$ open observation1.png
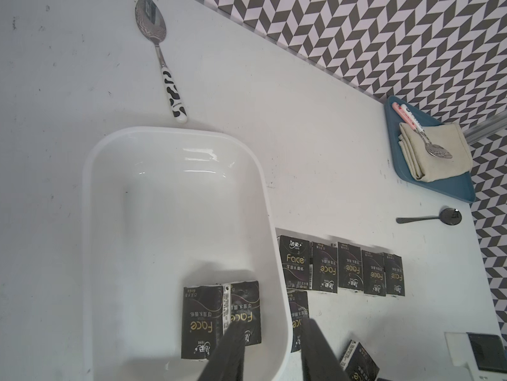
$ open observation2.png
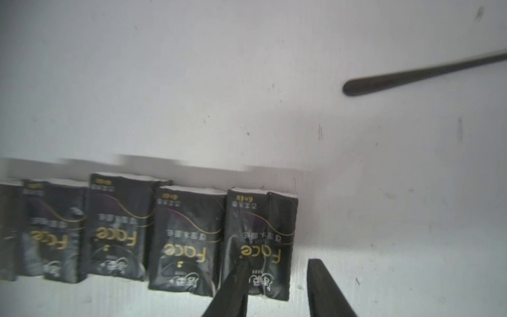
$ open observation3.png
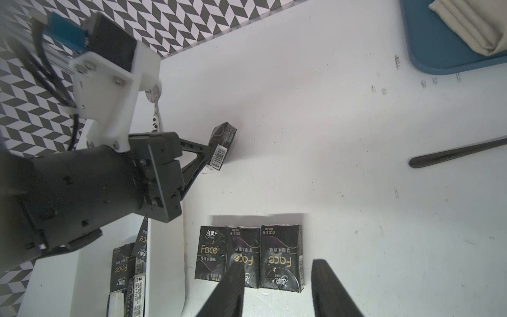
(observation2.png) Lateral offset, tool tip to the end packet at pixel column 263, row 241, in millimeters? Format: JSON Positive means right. {"right_mm": -4}
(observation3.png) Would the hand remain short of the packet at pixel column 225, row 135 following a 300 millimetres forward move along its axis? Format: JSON {"value": false}
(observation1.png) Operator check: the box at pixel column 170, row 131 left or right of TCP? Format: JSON {"value": "left"}
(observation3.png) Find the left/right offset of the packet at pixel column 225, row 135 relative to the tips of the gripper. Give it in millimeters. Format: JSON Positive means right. {"right_mm": -56}
